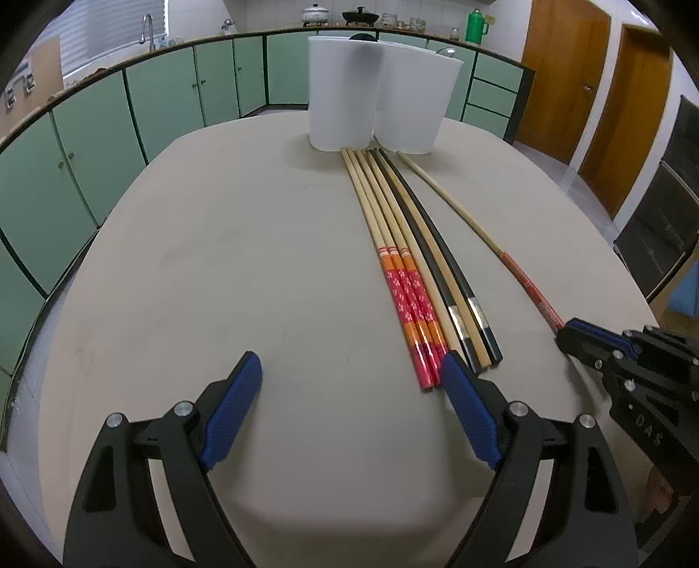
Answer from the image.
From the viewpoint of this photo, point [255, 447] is 3.7in away.
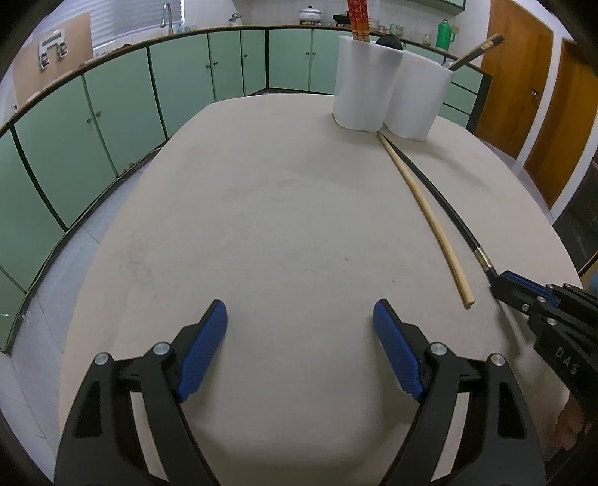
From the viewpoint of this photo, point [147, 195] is 7.0in away.
